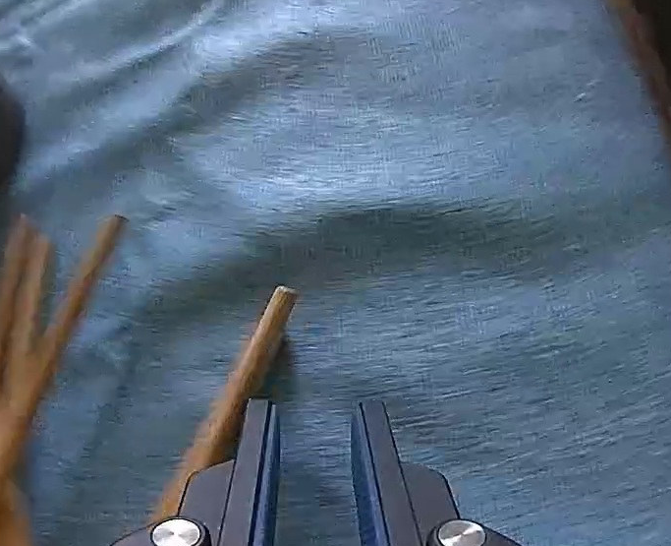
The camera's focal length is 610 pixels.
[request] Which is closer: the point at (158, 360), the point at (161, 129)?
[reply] the point at (158, 360)
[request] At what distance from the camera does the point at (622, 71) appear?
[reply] 15.4 centimeters
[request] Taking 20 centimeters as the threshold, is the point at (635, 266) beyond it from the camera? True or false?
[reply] false
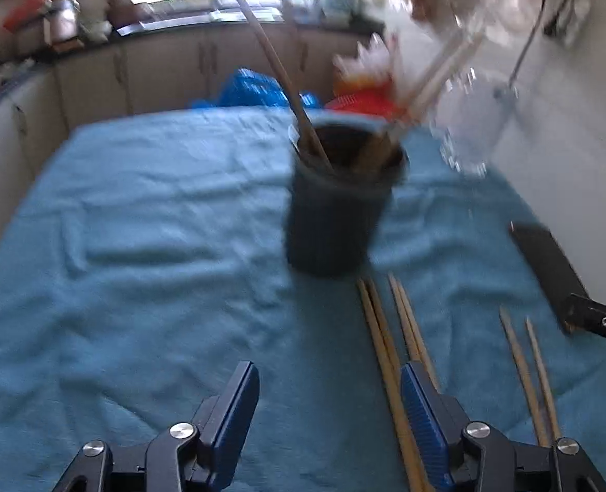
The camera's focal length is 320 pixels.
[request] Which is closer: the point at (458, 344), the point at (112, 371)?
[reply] the point at (112, 371)
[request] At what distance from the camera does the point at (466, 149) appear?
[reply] 42.1 centimeters
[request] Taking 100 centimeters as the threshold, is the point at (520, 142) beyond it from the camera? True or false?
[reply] false
